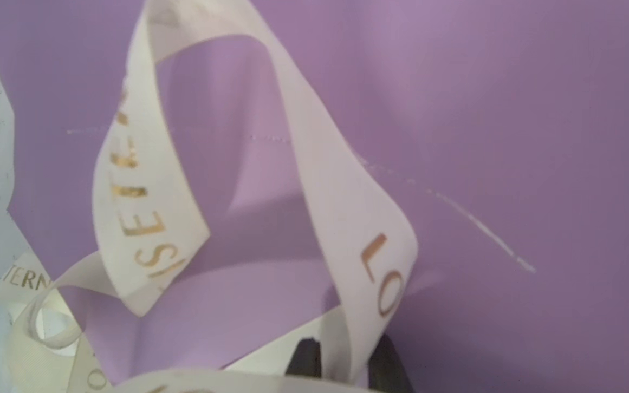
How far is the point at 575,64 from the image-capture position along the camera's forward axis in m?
0.064

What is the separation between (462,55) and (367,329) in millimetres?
59

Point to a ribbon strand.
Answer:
(377, 270)

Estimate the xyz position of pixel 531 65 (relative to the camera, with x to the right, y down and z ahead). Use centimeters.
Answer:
(4.4, -2.5, 6.7)

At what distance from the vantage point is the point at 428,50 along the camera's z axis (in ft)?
0.237

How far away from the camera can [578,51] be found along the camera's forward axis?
63mm

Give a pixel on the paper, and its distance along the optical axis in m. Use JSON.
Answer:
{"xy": [558, 56], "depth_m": 0.065}

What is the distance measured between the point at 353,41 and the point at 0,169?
12.48 inches

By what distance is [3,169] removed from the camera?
28.2 cm

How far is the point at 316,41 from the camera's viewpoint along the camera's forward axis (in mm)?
82

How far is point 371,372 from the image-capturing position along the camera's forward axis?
8.3cm

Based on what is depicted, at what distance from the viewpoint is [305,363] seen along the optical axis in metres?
0.087

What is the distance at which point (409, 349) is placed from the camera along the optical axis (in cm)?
10.2

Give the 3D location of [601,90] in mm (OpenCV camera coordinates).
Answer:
(54, -19, 63)
